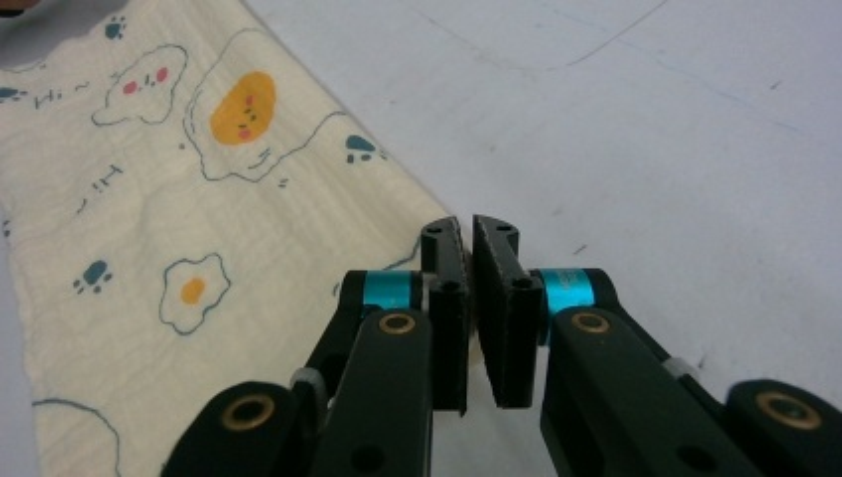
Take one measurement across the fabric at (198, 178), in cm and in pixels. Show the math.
Real size ≈ 15.2 cm
Opposite edges: (26, 330), (312, 78)
Size in the image = √((312 - 26)² + (330 - 78)²) = 381 px
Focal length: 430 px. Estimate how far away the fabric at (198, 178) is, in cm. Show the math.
Distance from the camera = focal length · real size / size in the image = 430 · 15.2 / 381 = 17.2 cm
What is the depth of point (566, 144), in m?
0.149
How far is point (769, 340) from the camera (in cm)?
10.7
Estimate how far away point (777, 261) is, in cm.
11.6
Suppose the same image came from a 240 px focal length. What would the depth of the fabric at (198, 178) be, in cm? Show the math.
Distance from the camera = focal length · real size / size in the image = 240 · 15.2 / 381 = 9.6 cm
